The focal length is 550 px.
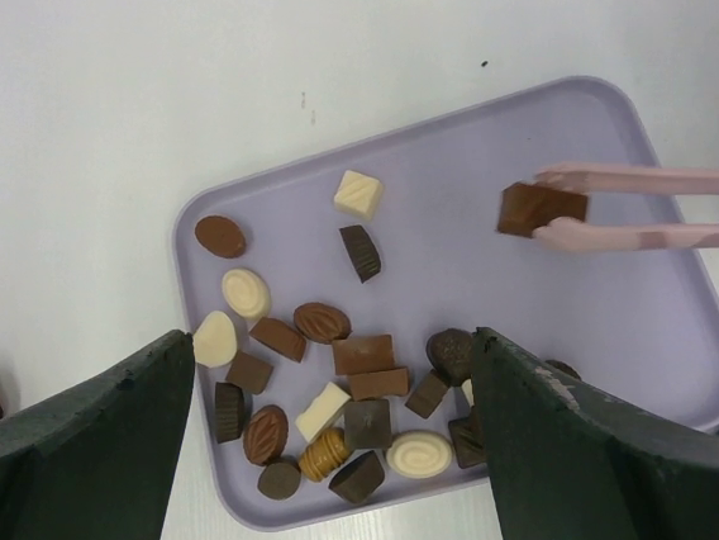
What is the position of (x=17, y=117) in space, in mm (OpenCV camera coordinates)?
(-272, -121, 420)

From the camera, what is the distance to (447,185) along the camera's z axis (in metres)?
0.356

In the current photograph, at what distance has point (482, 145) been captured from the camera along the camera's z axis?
36.0 centimetres

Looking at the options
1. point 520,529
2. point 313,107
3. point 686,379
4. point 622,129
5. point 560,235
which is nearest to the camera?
point 520,529

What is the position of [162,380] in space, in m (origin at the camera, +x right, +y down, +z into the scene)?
(-0.044, 0.024, 0.119)

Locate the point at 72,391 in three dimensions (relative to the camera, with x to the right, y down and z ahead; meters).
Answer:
(-0.053, 0.022, 0.099)

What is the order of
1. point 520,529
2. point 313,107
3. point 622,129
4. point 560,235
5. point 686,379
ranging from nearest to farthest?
point 520,529 → point 560,235 → point 686,379 → point 622,129 → point 313,107

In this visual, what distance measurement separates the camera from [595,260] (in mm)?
334

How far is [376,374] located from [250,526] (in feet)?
0.384

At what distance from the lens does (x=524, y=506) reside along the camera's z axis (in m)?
0.108

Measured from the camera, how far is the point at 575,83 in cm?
36.0

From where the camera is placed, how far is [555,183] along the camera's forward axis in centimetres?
22.9

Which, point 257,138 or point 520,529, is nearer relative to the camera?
point 520,529

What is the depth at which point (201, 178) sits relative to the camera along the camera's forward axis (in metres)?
0.385

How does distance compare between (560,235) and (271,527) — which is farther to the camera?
(271,527)

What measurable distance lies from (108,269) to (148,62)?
16.4 cm

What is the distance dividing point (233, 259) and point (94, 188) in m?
0.127

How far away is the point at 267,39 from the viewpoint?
1.322 feet

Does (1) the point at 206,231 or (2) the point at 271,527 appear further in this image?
(1) the point at 206,231

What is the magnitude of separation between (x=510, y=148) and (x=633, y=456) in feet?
1.020

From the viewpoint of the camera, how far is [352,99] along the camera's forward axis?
1.252 feet

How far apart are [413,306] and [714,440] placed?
26.2 centimetres
